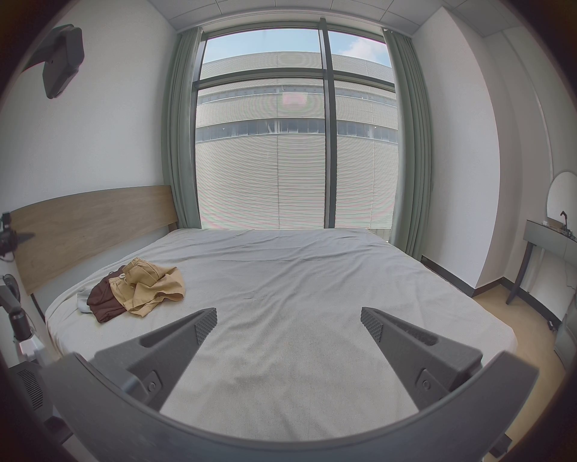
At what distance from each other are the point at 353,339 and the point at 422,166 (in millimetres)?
1754

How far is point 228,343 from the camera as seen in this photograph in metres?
0.345

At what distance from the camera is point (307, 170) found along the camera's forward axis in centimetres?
150.5

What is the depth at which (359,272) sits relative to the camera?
0.682 meters

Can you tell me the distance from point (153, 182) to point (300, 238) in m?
1.503

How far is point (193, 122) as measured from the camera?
4.279ft

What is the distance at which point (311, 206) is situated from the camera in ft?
5.251

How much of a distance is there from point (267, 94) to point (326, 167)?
1000 millimetres

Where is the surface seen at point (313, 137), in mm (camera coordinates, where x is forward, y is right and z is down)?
(1418, 262, -946)

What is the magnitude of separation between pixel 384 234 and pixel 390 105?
1.456 metres

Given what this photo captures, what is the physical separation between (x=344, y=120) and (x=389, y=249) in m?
1.261

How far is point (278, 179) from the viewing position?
1519mm

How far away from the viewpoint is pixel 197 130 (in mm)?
1355

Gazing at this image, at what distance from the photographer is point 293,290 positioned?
57.8 cm

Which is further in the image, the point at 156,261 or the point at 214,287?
the point at 156,261

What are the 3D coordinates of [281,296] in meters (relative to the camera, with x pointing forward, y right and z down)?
(0.543, -0.024, 0.238)

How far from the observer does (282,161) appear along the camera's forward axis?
1474 mm

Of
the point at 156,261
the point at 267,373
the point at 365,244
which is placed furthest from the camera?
the point at 365,244

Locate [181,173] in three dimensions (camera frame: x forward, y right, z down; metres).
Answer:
(1.288, -1.050, -0.570)

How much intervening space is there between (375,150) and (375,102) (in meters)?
0.573

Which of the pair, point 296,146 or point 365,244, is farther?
point 296,146

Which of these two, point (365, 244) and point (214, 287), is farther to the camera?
point (365, 244)

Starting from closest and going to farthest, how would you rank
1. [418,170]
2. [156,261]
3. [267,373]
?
[267,373] → [156,261] → [418,170]
